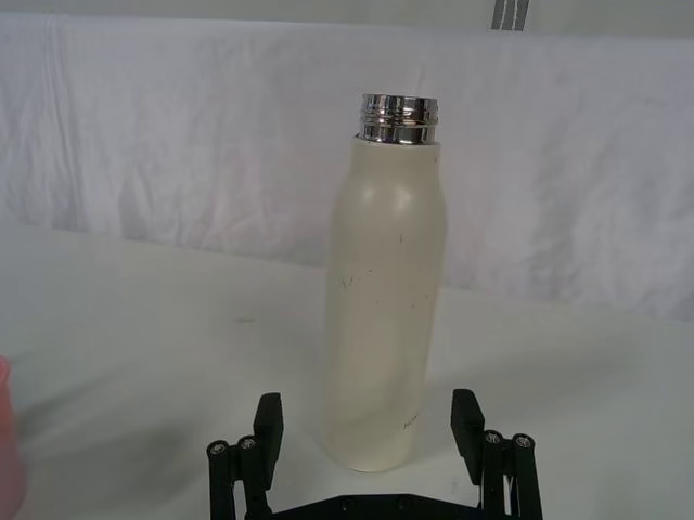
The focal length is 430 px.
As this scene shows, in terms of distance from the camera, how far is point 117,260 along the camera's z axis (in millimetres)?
574

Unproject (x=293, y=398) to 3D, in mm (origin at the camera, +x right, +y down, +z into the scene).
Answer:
(-45, 104, 338)

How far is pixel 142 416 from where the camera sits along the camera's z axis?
1.014 ft

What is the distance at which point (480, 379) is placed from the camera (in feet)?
1.24

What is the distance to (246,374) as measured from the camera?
363 millimetres

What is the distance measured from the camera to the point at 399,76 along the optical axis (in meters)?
0.53

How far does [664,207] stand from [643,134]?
0.10 meters

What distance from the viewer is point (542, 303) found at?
533mm

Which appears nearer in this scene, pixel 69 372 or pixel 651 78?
pixel 69 372

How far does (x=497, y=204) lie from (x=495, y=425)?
1.074 feet

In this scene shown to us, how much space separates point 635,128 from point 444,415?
1.386 feet

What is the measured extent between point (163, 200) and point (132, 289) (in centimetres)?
22.0

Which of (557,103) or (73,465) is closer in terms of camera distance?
(73,465)

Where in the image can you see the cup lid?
(10, 444)

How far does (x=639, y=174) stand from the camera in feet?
1.70

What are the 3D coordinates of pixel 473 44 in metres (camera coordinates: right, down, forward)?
(0.147, -0.266, 0.506)

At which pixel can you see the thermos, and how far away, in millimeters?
(385, 293), 220 millimeters

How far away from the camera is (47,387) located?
0.33m

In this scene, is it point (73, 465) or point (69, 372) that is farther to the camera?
point (69, 372)
